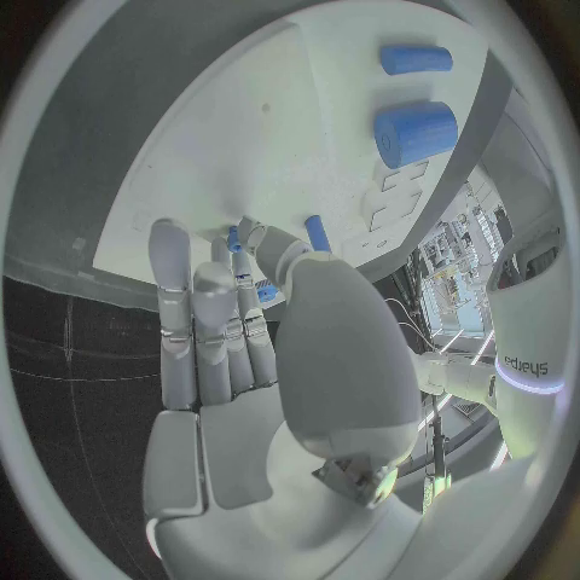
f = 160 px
Please tell me the depth of the spot at column 407, row 222 as seen from the camera. (Unit: centimetres) Digits only. Answer: 23.7
does the camera sit more than 6 cm from the spot at column 386, row 190 Answer: yes
For this image, determine the depth of the spot at column 286, row 216. (Unit: centimetres) Digits only. Answer: 14.2
Compute the depth of the spot at column 411, row 295 in camera coordinates. (Unit: centimetres) Digits only. Answer: 67.6
Which one is more in the foreground, the spot at column 346, row 161 or the spot at column 256, row 161? Answer: spot at column 256, row 161
Estimate the distance between the camera and the spot at column 411, row 172. (Unit: centimetres) Digits only. Answer: 11.6
If you stretched a string from the spot at column 256, row 161 straight to the spot at column 346, row 161, how long would it be? (Unit: centimetres) Digits only. Answer: 7.2
I'm wondering how far the spot at column 386, row 190 is from the spot at column 407, row 222. (Unit: centimetres) Digits only. Answer: 16.1
